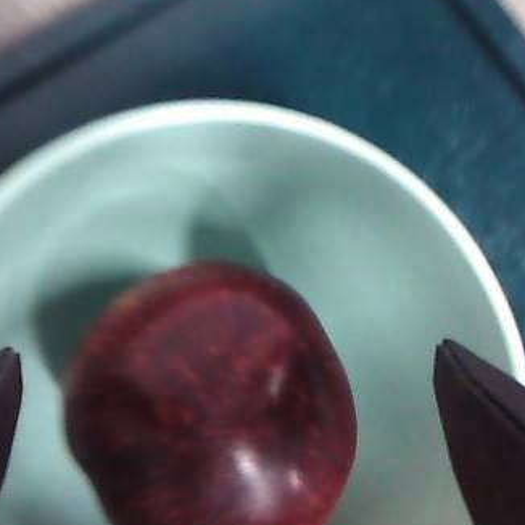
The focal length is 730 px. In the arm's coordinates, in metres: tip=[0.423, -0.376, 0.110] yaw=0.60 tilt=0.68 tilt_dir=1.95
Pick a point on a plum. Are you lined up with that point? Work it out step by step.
Plum: at (214, 411)
Going straight down, the gripper lands at: (224, 369)
Gap right in the image: about -0.001 m
Gap up in the image: about -0.007 m
Image right, in the arm's axes = (cos(yaw), sin(yaw)) = (cos(0.60), sin(0.60)) = (0.825, 0.565)
Image up, in the arm's axes = (-sin(yaw), cos(yaw)) = (-0.565, 0.825)
Move = gap right * image right + gap up * image up = -0.001 * (0.825, 0.565) + (-0.007) * (-0.565, 0.825) = (0.003, -0.006) m
New position = tip + move = (0.423, -0.376) + (0.003, -0.006) = (0.426, -0.382) m
Distance to move = sqrt(0.003^2 + (-0.006)^2) = 0.007 m
Lined up (within 0.02 m)? 0.007 < 0.02, so yes
